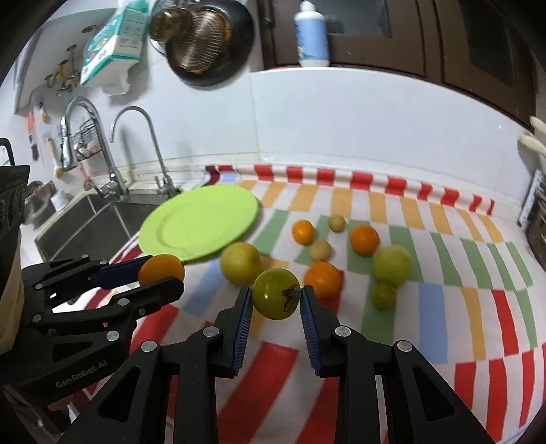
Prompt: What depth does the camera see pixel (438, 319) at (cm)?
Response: 17.3 centimetres

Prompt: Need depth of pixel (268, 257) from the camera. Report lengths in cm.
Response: 28.1 centimetres

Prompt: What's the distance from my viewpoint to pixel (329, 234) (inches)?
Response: 12.1 inches

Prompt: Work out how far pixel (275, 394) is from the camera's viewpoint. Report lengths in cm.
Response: 14.6 centimetres

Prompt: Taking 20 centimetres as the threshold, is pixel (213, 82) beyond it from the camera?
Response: yes

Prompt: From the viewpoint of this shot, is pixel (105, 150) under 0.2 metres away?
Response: no

